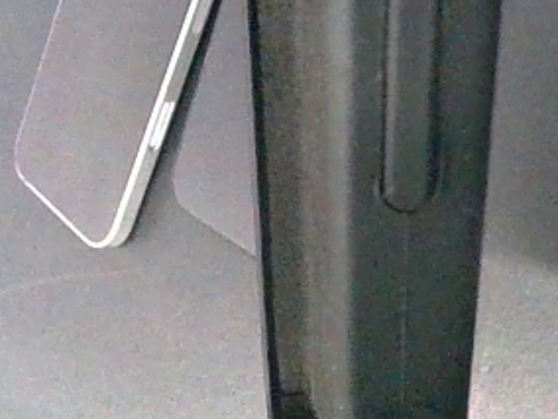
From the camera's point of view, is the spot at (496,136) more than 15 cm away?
Yes.
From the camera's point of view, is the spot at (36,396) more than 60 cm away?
No.
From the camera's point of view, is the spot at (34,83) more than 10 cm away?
Yes.
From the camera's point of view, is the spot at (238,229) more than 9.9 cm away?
Yes.
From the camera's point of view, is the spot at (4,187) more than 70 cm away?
No.
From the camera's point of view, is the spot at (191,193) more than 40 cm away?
No.
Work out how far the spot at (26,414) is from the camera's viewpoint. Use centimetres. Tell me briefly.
Depth: 31.6 cm.
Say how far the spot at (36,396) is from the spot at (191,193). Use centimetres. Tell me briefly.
That's roughly 11.9 cm.
